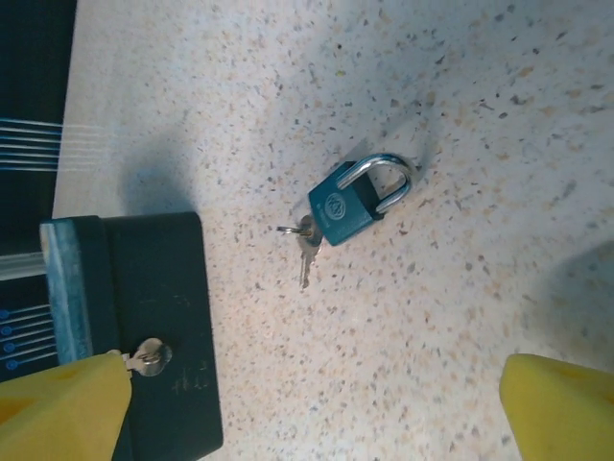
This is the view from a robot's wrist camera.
**how much to nudge the hand left or right for the padlock**
Right: 0.012 metres.

**Depth of the padlock from the viewer?**
Approx. 0.137 metres.

**Distance between end-effector fingertips and the key near (x=310, y=240)?**
Approx. 0.080 metres.

**To have my jaws aim straight at the padlock, which way in my camera view: up or down?**
Up.

